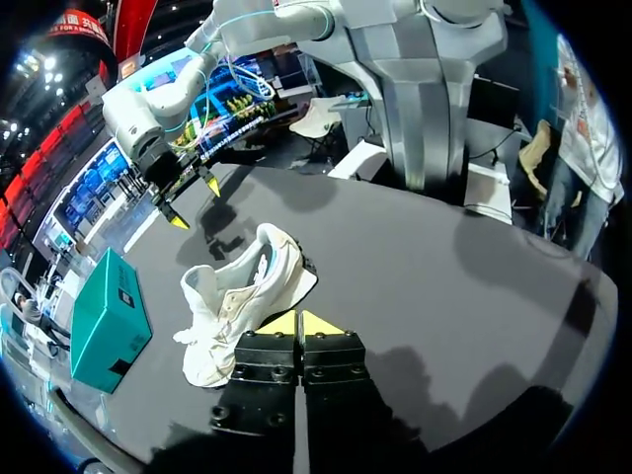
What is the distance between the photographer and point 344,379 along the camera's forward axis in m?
0.067

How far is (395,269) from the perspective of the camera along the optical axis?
1.024 ft

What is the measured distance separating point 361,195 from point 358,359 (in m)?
0.417

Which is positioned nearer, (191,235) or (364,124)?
(191,235)

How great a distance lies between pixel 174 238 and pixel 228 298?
0.519 m

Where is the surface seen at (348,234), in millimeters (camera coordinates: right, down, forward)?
(74, -3, 391)

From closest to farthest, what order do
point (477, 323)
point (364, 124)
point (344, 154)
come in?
point (477, 323) → point (364, 124) → point (344, 154)

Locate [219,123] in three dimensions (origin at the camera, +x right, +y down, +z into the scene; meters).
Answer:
(-1.043, -1.314, 2.034)

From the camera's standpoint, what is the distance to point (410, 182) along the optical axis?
703 mm

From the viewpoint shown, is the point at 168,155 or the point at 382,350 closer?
the point at 382,350

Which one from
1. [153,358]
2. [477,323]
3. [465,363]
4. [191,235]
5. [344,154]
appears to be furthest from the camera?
[344,154]

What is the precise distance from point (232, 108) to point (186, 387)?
263.8cm

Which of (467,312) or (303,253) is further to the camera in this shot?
(303,253)

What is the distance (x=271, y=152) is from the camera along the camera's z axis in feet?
9.323

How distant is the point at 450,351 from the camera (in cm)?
19.8

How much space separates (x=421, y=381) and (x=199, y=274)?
31.9cm

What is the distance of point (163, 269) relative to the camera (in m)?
0.517

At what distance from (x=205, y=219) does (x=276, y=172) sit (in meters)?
0.276

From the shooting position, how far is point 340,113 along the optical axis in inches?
43.43

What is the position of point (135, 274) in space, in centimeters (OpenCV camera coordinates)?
(-62.5, 13.6, 55.4)

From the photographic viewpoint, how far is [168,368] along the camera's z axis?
0.957ft

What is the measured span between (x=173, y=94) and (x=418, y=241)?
0.631m

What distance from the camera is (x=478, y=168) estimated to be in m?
0.682
